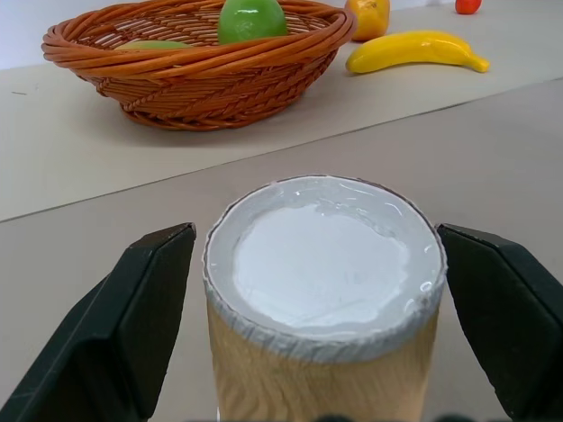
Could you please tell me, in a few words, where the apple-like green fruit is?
In the wicker basket.
Depth of the point at (86, 39) minus depth of the point at (324, 307)? Reply in plain English.
Around 11.2 inches, I think.
i need the depth for the point at (400, 331)
Reply in plain English.
Looks like 2.5 inches.
What's the depth of the point at (138, 109) in this frame? Reply in plain English.
It's roughly 11.6 inches from the lens.
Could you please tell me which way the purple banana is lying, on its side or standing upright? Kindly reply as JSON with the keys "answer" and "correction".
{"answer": "on its side", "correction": "The banana is yellow, not purple."}
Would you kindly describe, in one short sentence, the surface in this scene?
The objects are on a flat, pale surface with a greyer section nearer the camera.
Find how much deeper the point at (437, 135) is than the point at (4, 285) in this image. Reply in plain English.
Something like 4.0 inches.
